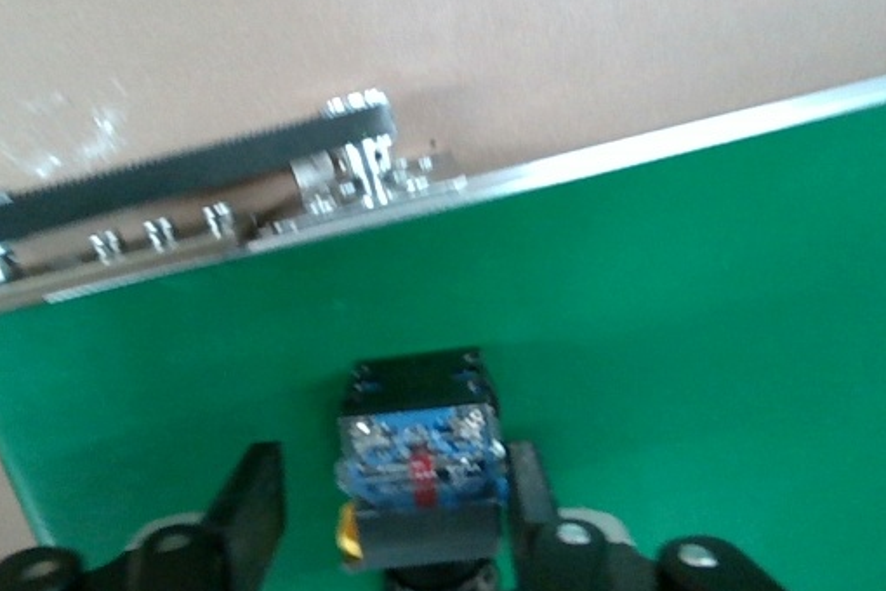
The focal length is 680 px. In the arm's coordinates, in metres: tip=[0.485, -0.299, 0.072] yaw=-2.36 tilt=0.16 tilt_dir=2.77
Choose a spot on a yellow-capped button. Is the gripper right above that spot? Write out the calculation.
Yellow-capped button: at (350, 531)
Where the gripper would land: (394, 476)
Offset right in the picture ~ -0.011 m
Offset up in the picture ~ -0.004 m
Picture right, in the arm's axes = (cos(yaw), sin(yaw)) = (cos(-2.36), sin(-2.36)) = (-0.710, -0.704)
Picture up, in the arm's axes = (-sin(yaw), cos(yaw)) = (0.704, -0.710)
Move = offset right * picture right + offset up * picture up = -0.011 * (-0.710, -0.704) + (-0.004) * (0.704, -0.710) = (0.005, 0.011) m
Goal = tip + move = (0.485, -0.299) + (0.005, 0.011) = (0.490, -0.288) m
Distance to move = sqrt(0.005**2 + 0.011**2) = 0.012 m
Lined up (within 0.02 m)? 0.012 < 0.02, so yes
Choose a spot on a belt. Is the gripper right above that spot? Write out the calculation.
Belt: at (707, 355)
Where the gripper would land: (394, 476)
Offset right in the picture ~ 0.081 m
Offset up in the picture ~ 0.024 m
Picture right, in the arm's axes = (cos(yaw), sin(yaw)) = (cos(-2.36), sin(-2.36)) = (-0.710, -0.704)
Picture up, in the arm's axes = (-sin(yaw), cos(yaw)) = (0.704, -0.710)
Move = offset right * picture right + offset up * picture up = 0.081 * (-0.710, -0.704) + 0.024 * (0.704, -0.710) = (-0.041, -0.074) m
Goal = tip + move = (0.485, -0.299) + (-0.041, -0.074) = (0.444, -0.373) m
Distance to move = sqrt((-0.041)**2 + (-0.074)**2) = 0.085 m
Lined up (within 0.02 m)? 0.085 >= 0.02, so no
